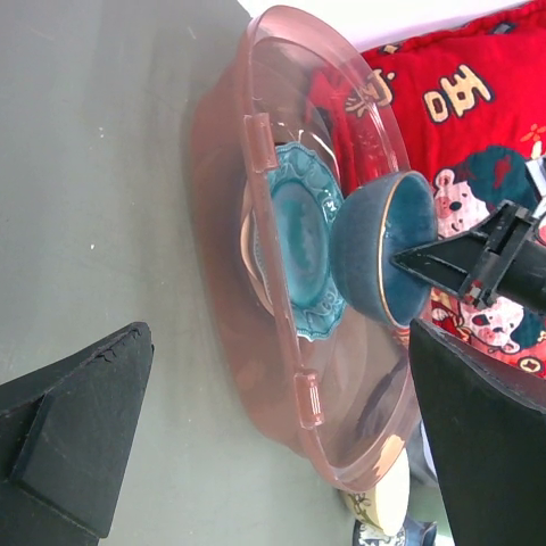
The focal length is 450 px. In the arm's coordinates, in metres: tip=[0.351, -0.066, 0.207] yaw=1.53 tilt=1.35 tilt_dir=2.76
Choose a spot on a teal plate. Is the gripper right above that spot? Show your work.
Teal plate: at (306, 196)
Where the gripper would land: (5, 360)
Error right in the image ≈ 0.266 m
Error up in the image ≈ 0.201 m
Image right, in the arm's axes = (cos(yaw), sin(yaw)) = (cos(1.53), sin(1.53)) = (0.041, 0.999)
Image up, in the arm's axes = (-sin(yaw), cos(yaw)) = (-0.999, 0.041)
Move = error right · image right + error up · image up = 0.266 · (0.041, 0.999) + 0.201 · (-0.999, 0.041) = (-0.190, 0.274) m
Target = tip + move = (0.351, -0.066) + (-0.190, 0.274) = (0.161, 0.208) m
Distance to move = √((-0.190)² + 0.274²) = 0.333 m
Lined up (within 0.02 m)? 0.333 ≥ 0.02, so no
